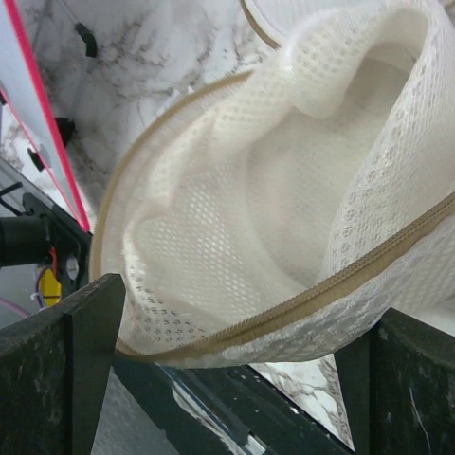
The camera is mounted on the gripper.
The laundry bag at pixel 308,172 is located 6.2 cm from the end effector's fingertips.
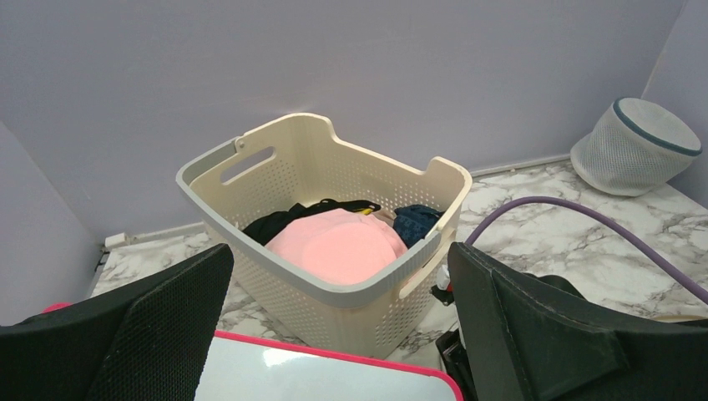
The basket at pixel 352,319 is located 24.9 cm from the end effector's fingertips.
